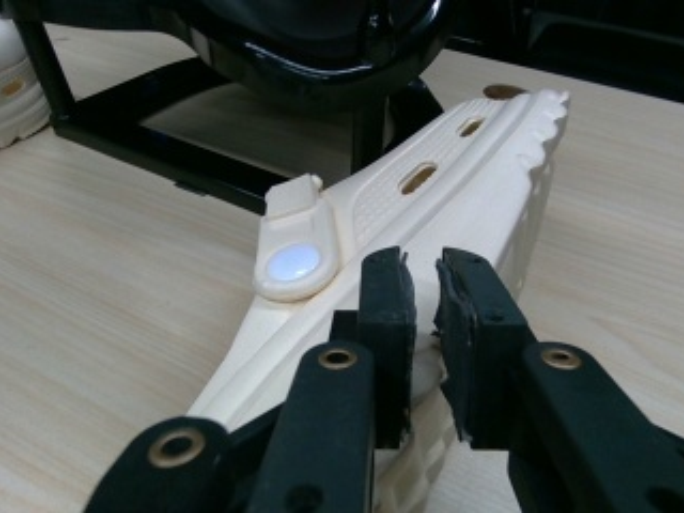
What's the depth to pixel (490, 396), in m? about 0.076 m
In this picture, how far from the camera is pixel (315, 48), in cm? about 20.8 cm
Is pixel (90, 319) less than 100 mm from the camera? no
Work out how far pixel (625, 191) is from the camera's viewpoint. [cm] about 32.4 cm
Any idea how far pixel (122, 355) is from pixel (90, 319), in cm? about 3.0 cm
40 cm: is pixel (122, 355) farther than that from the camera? no
